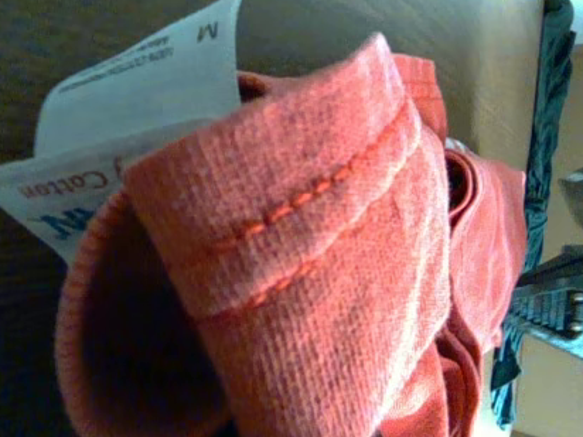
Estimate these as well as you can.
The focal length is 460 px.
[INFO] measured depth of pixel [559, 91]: 77.8 cm.
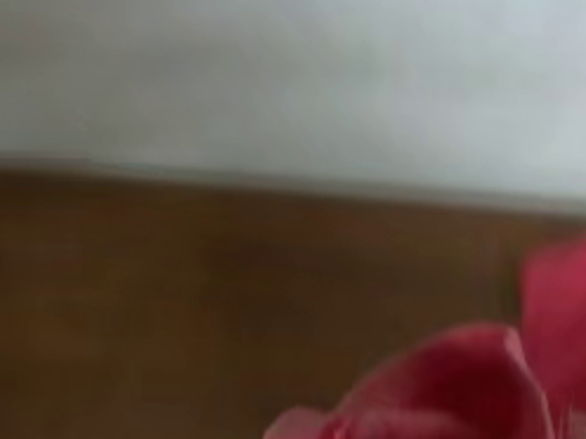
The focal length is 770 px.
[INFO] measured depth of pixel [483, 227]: 49.3 cm.
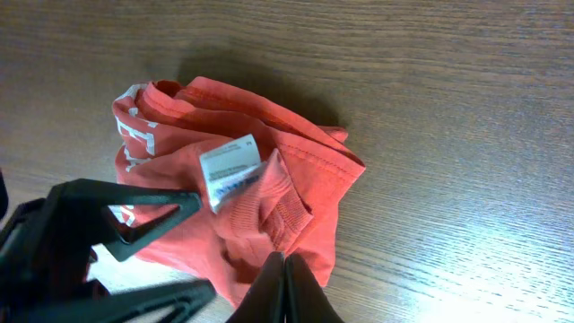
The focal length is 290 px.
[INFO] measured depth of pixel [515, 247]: 21.1 cm.
